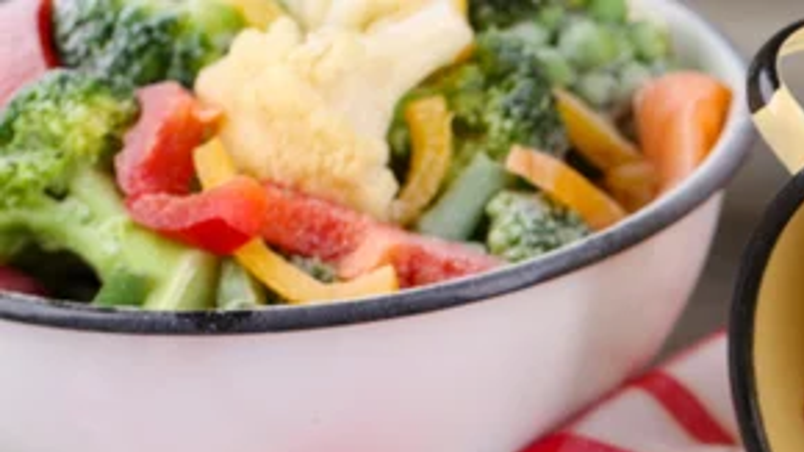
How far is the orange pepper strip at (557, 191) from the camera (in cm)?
112.8
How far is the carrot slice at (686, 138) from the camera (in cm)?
115.4
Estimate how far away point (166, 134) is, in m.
1.10
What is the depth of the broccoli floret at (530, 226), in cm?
111.4
